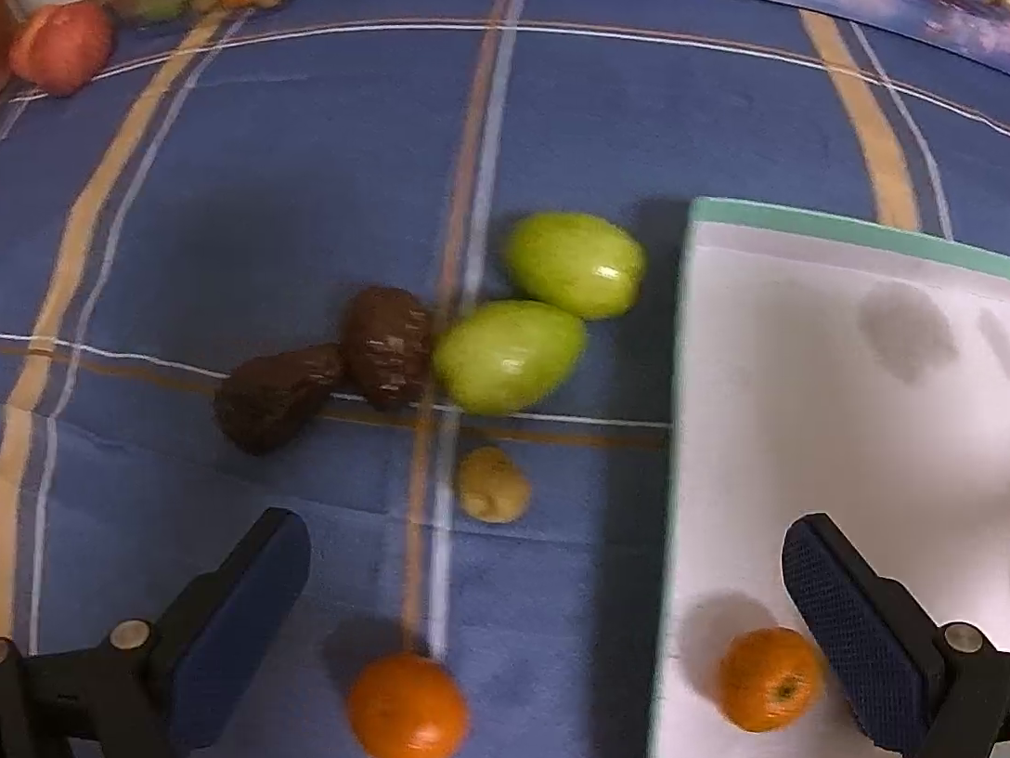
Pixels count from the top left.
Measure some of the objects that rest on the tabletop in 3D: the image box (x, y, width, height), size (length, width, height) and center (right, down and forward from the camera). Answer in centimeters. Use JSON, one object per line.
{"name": "dark brown date", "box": [214, 344, 129, 110], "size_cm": [5.0, 2.9, 2.4], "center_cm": [-8.2, 0.6, 20.0]}
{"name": "dark brown date", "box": [342, 286, 89, 124], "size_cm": [4.0, 2.9, 2.5], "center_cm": [-4.2, -0.9, 20.2]}
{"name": "green fruit", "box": [504, 212, 141, 108], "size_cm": [4.9, 3.3, 3.0], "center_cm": [2.5, -3.8, 20.6]}

